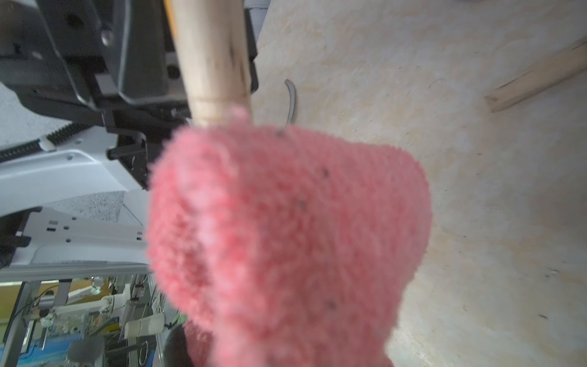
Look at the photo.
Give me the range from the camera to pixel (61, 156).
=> Depth: 19.5 centimetres.
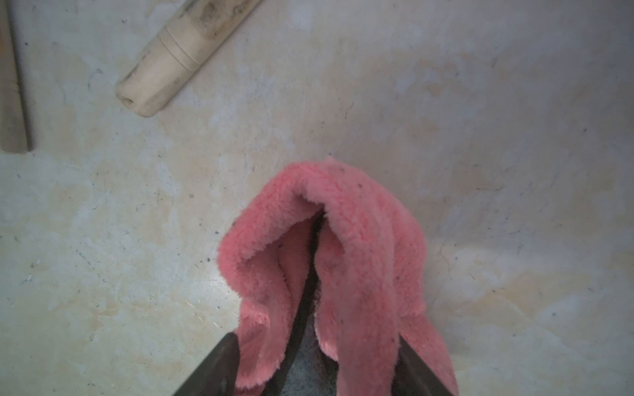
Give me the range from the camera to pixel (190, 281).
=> Depth: 17.7 centimetres.
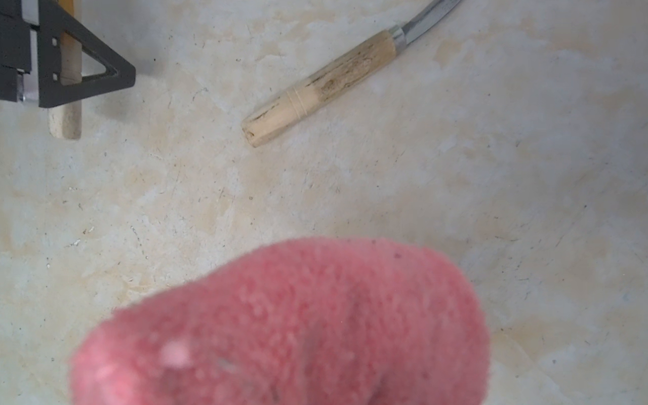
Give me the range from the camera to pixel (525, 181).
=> Depth: 26.7 centimetres.
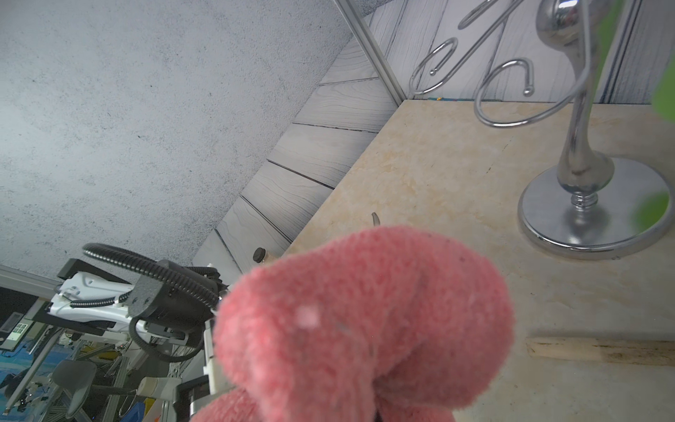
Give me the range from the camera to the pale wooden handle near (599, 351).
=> Depth: 25.1 centimetres.
